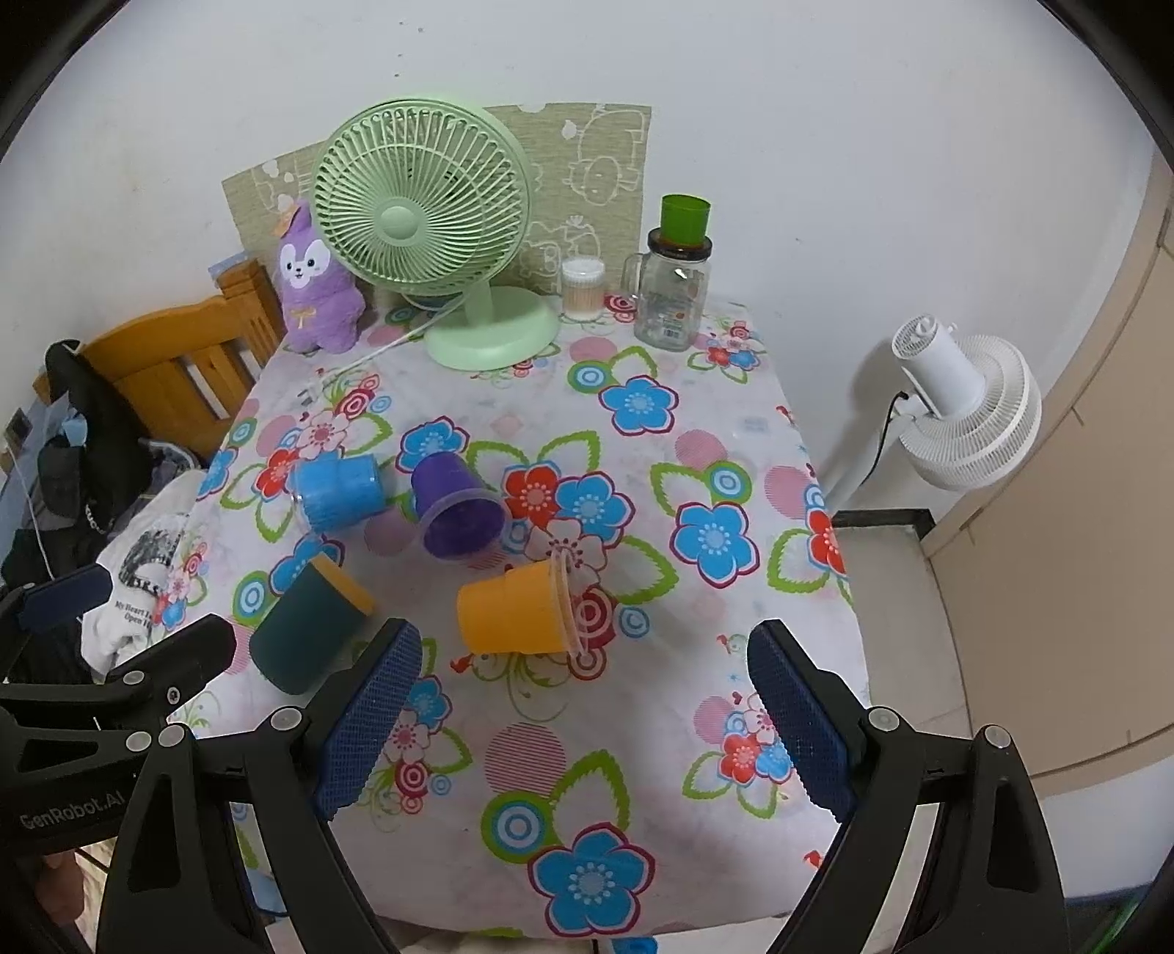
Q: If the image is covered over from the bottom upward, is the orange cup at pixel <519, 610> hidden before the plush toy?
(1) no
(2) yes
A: 2
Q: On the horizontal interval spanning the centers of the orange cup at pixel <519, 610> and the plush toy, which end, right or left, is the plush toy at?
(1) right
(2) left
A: 2
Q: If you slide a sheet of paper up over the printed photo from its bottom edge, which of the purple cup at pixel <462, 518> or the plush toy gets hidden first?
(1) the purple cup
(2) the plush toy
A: 1
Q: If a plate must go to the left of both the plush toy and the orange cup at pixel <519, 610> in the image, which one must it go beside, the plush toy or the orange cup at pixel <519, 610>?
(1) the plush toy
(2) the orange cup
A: 1
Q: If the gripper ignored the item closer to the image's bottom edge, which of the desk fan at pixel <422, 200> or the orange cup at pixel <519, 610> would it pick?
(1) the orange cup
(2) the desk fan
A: 2
